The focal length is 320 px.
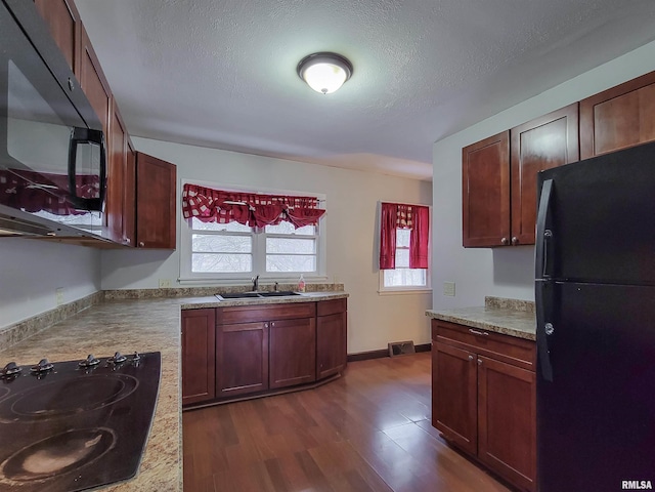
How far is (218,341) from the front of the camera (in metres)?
2.89

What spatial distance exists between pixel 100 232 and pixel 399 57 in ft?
5.92

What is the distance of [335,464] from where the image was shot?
205cm

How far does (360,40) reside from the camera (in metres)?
1.75

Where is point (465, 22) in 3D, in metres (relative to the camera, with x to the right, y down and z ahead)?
(0.69, -1.11, 1.62)

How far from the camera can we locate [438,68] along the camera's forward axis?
2.00 m

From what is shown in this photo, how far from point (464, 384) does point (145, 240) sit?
2683 millimetres

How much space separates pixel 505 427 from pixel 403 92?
7.25ft

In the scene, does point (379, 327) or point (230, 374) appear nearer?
point (230, 374)

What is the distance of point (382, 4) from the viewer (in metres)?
1.51

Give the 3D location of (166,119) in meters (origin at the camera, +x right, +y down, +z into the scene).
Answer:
(-1.38, -1.08, 2.78)

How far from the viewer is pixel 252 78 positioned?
2125 mm

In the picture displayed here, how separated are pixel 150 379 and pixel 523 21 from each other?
88.2 inches

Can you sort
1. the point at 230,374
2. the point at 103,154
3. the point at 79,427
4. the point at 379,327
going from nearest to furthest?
the point at 79,427 → the point at 103,154 → the point at 230,374 → the point at 379,327

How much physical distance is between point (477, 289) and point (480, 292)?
0.13 ft

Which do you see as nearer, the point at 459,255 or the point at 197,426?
the point at 197,426

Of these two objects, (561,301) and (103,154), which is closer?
(103,154)

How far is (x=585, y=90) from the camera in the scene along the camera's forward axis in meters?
2.08

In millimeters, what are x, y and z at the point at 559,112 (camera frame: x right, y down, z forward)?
(1363, -785, 1908)

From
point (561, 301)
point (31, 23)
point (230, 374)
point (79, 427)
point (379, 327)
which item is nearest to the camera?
point (31, 23)

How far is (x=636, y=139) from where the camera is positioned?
1584 mm

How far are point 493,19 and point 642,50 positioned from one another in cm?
97

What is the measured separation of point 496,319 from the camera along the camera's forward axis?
6.86 ft
